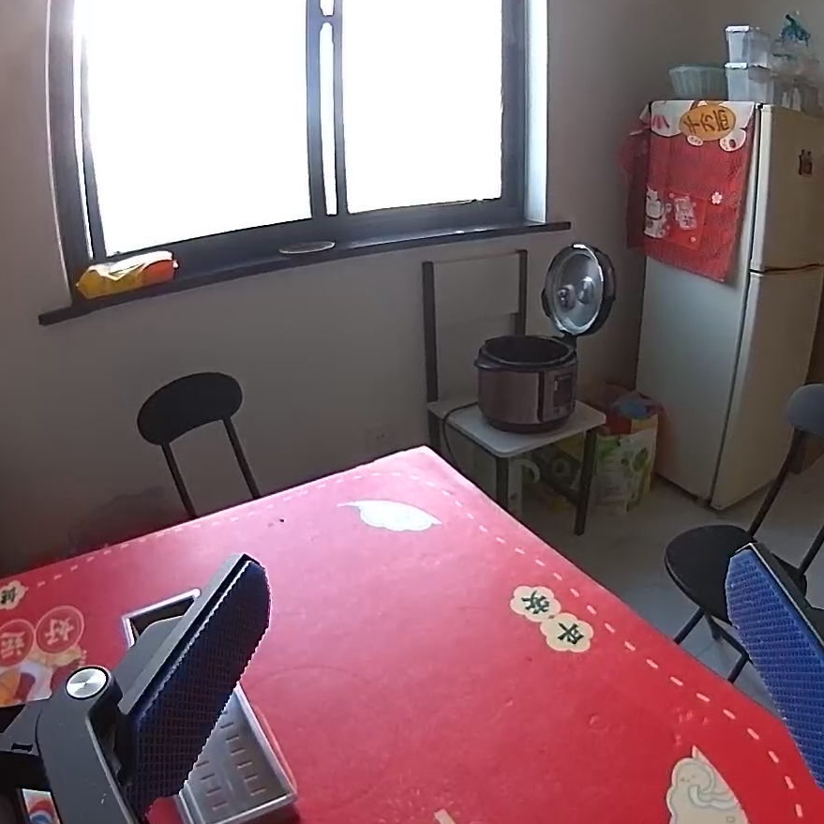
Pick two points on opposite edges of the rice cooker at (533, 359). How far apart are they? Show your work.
True span ≈ 58.0 cm
Edges: (507, 430), (576, 244)
Span in pixels = √((576 - 507)² + (430 - 244)²) = 198 px
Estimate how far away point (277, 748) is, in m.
0.427
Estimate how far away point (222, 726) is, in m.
0.439
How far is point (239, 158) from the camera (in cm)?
133.3
